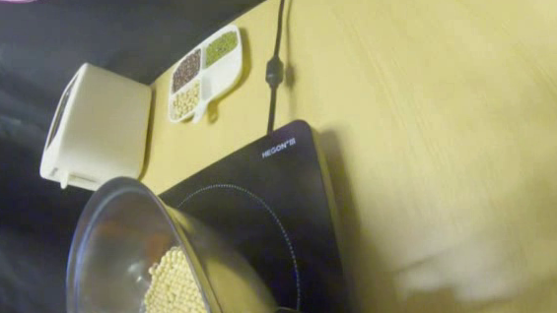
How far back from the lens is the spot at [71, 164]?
roughly 407 mm

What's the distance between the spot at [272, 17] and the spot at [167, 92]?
roughly 244 mm

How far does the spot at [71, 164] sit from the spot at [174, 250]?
roughly 307 mm

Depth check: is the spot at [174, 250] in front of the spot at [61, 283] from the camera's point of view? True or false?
true

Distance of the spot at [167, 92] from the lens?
roughly 550 mm

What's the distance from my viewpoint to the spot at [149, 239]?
roughly 230 mm

